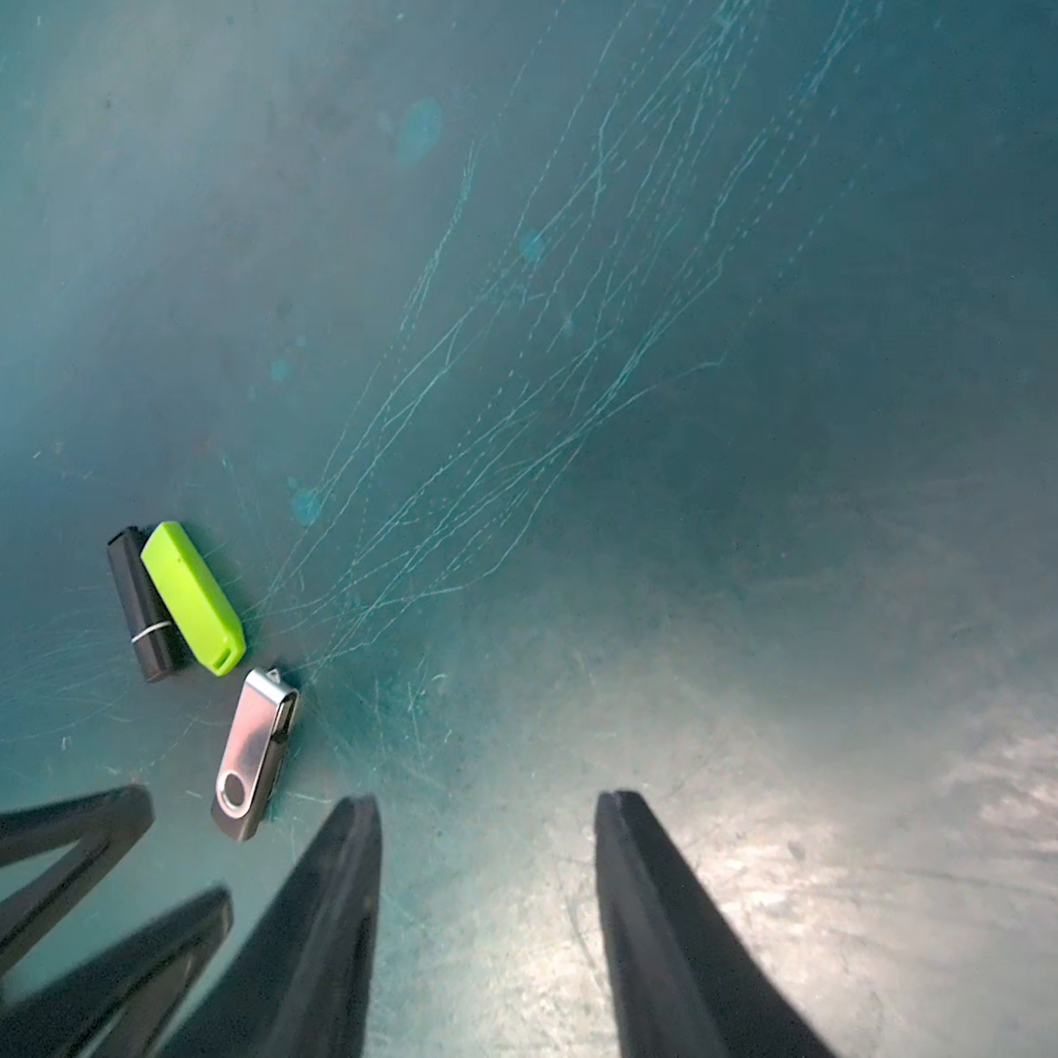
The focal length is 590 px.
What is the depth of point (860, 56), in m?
0.136
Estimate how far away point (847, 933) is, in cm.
13.6
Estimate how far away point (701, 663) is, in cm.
15.1
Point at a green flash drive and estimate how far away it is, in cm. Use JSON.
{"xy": [200, 607], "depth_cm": 22.1}
